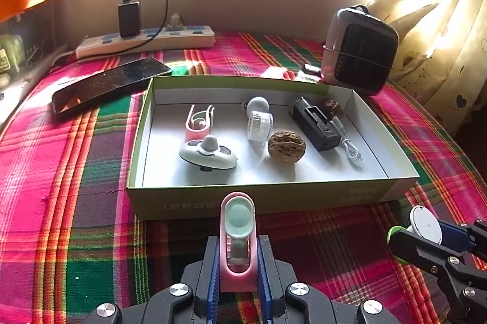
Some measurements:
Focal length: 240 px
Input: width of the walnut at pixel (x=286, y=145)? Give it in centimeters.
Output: Around 3.1 cm across.
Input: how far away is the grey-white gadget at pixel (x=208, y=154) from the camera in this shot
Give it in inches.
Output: Close to 6.7 in.
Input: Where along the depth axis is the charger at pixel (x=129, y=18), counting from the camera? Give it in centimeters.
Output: Depth: 31.5 cm.
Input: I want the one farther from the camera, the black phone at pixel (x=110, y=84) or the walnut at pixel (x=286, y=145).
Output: The black phone, by depth.
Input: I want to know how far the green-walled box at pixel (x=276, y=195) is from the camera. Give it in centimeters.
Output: 15.2 cm.
